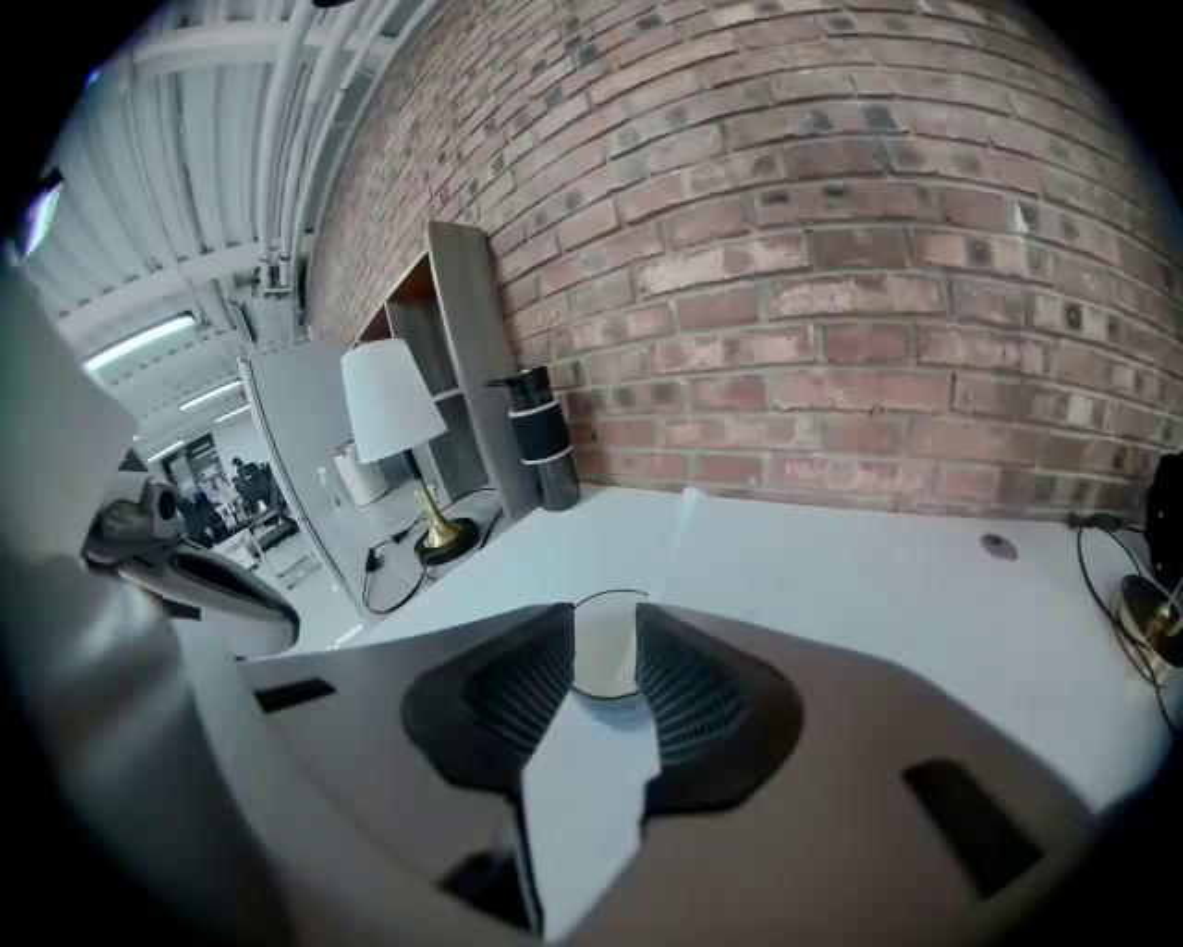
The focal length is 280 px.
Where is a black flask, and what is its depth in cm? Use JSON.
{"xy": [542, 439], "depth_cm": 44.3}
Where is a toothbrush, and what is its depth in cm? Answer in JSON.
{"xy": [679, 526], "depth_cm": 39.4}
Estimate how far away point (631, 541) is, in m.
0.39
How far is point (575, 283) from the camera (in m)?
0.41
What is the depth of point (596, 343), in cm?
44.0
